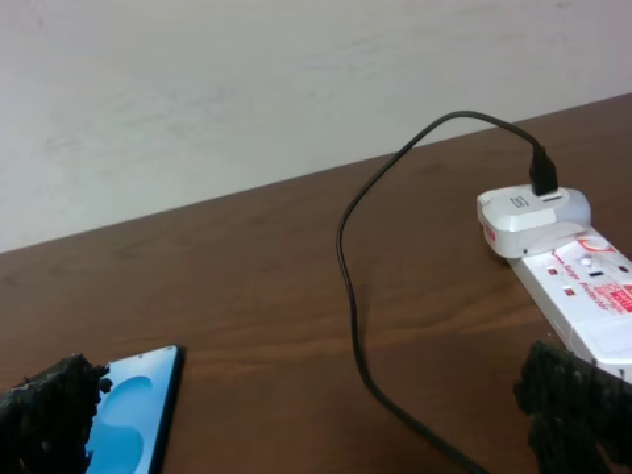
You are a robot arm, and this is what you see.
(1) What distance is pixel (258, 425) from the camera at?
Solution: Around 28.9 cm.
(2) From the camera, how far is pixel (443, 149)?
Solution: Around 56.6 cm.
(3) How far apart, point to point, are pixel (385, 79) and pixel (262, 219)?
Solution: Around 23.9 cm.
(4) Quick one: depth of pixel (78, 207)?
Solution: Around 64.2 cm.
